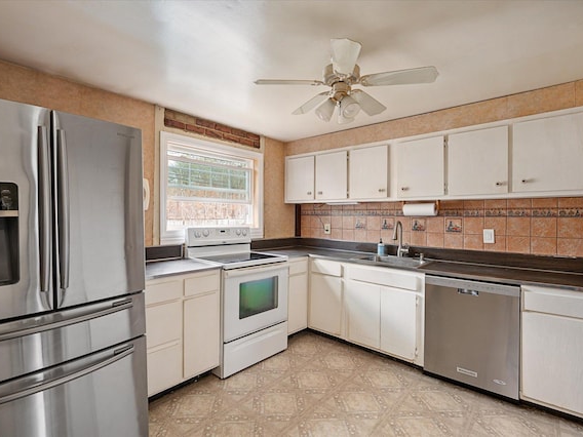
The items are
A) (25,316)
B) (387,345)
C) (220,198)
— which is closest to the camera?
(25,316)

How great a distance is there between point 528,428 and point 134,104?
12.1ft

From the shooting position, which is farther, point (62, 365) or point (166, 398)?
point (166, 398)

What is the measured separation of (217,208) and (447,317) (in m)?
2.40

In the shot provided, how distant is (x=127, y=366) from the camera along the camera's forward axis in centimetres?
166

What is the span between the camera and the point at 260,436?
183 cm

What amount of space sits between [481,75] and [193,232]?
2608 mm

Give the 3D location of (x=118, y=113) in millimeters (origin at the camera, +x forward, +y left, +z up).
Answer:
(2462, 1423, 865)

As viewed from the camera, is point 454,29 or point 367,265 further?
point 367,265

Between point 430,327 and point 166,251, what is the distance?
2.35m

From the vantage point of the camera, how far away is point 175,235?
2864 millimetres

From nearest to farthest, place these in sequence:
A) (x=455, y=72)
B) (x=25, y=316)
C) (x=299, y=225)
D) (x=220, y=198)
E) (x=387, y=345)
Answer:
(x=25, y=316) < (x=455, y=72) < (x=387, y=345) < (x=220, y=198) < (x=299, y=225)

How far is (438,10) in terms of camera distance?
149 centimetres

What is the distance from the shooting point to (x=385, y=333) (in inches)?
109

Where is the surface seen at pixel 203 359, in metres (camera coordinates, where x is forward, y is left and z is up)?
(2.35, 0.69, -1.10)

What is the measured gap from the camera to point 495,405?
7.14 feet

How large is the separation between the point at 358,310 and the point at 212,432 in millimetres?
1618

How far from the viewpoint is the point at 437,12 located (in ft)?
4.93

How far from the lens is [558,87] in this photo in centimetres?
234

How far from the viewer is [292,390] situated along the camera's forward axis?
2312 millimetres

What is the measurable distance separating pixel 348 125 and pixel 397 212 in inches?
43.0

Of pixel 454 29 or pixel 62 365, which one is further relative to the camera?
pixel 454 29

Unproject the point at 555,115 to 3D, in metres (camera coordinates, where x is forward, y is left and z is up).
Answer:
(2.27, -1.90, 0.74)
